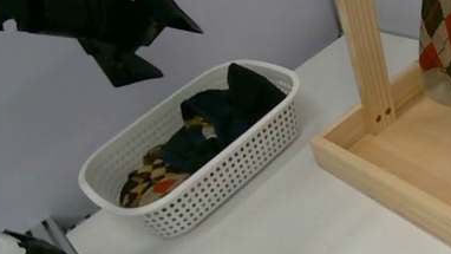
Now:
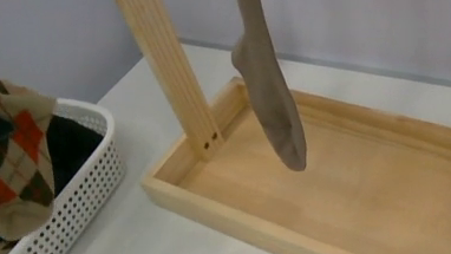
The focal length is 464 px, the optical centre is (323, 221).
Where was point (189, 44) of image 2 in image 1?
[386, 33]
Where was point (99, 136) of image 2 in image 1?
[283, 94]
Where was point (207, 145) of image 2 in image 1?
[379, 119]
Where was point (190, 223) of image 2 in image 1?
[347, 188]
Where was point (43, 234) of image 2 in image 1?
[218, 169]
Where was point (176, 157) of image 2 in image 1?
[348, 124]
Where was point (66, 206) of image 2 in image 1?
[243, 149]
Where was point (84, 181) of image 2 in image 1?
[262, 131]
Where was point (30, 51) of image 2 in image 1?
[244, 22]
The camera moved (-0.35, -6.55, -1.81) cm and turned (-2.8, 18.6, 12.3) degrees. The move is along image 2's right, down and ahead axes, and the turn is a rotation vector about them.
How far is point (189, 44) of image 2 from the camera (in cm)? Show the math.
Same point in image 1: (386, 33)
Lens distortion: small
With the camera's turn undone = (386, 33) rotated by (2.8, -18.6, -12.3) degrees = (188, 8)
Shift in y = 8 - 44 = -36 px
Pixels from centre = 8 - 221 = -213 px
Depth = (focal length * move down - pixels from centre * move ahead) / shift = (464 * (-6.55) - (-213) * (-1.81)) / (-36) = (-3039.2 - 385.53) / (-36) = -3424.73 / (-36) = 95.1 cm
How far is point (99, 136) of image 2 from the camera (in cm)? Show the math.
Same point in image 1: (283, 94)
Lens distortion: small
With the camera's turn undone = (283, 94) rotated by (2.8, -18.6, -12.3) degrees = (87, 86)
Shift in y = 86 - 136 = -50 px
Pixels from centre = 86 - 221 = -135 px
Depth = (focal length * move down - pixels from centre * move ahead) / shift = (464 * (-6.55) - (-135) * (-1.81)) / (-50) = (-3039.2 - 244.35) / (-50) = -3283.55 / (-50) = 65.7 cm
